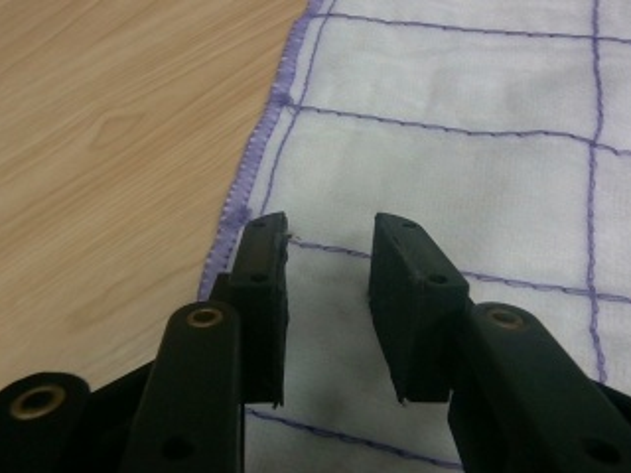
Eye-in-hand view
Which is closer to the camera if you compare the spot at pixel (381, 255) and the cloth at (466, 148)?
spot at pixel (381, 255)
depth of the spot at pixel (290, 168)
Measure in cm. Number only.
13.4
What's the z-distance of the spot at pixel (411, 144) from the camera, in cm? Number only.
13.5
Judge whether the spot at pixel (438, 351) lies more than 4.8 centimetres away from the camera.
yes
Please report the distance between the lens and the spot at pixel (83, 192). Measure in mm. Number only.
136
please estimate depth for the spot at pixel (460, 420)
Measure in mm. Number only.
71
